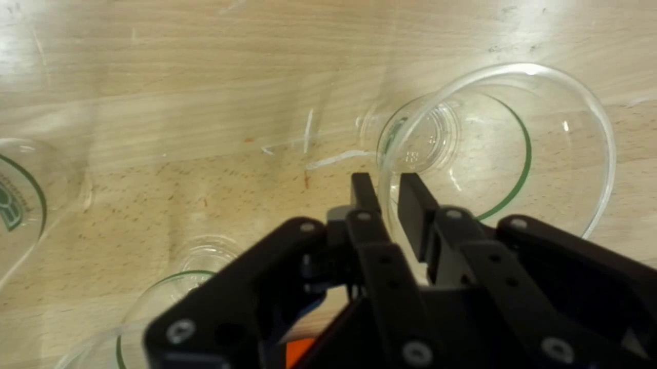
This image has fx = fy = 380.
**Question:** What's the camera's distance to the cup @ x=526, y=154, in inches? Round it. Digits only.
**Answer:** 11

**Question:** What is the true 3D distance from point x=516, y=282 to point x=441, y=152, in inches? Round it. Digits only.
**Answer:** 7

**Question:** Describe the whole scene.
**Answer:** A light wood-grain surface with some scuffs and pale scratches fills the view. Transparent cups with green markings stand at the right, at the lower left and at the left edge. A dark gripper with visible screws reaches in from the bottom, with a bit of orange showing beneath it.

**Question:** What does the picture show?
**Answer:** A black robotic gripper is held above a wooden surface with several clear cups on it.

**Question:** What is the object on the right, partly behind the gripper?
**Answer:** It is a clear, see-through cup with a green ring.

